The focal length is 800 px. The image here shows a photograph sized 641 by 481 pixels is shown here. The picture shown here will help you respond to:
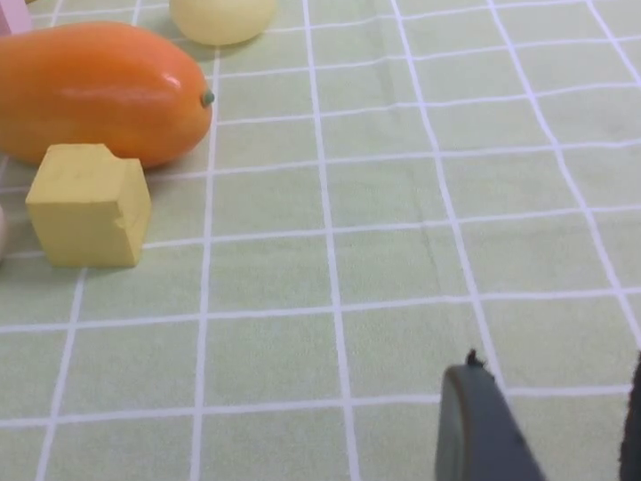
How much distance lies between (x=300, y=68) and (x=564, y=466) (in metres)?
0.219

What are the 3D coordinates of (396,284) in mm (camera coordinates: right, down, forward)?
(26, 16, 286)

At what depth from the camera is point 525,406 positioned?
0.826 ft

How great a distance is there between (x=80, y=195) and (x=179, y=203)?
0.049 metres

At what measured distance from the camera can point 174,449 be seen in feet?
0.811

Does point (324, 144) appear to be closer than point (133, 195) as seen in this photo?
No

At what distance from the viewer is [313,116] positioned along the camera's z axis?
0.357m

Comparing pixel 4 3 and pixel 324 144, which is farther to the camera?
pixel 4 3

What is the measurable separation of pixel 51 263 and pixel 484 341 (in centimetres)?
16.3

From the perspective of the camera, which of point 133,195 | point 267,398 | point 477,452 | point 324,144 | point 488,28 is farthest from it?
point 488,28

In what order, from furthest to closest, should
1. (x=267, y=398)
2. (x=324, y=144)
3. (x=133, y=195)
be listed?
(x=324, y=144) → (x=133, y=195) → (x=267, y=398)

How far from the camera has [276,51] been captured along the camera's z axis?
1.292 feet

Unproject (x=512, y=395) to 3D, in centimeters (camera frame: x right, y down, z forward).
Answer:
(5.8, 4.7, 25.4)

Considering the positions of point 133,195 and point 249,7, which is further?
point 249,7

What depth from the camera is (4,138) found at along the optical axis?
329 millimetres

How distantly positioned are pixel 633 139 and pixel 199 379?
19.3 cm

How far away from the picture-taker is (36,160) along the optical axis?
332 mm

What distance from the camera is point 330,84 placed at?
37.0 cm

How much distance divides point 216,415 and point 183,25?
0.227 metres

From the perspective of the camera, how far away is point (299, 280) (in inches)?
11.44

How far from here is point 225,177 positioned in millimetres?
332

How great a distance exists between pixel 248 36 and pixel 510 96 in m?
0.136

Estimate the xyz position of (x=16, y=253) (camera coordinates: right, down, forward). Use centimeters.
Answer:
(-12.0, 0.5, 31.0)
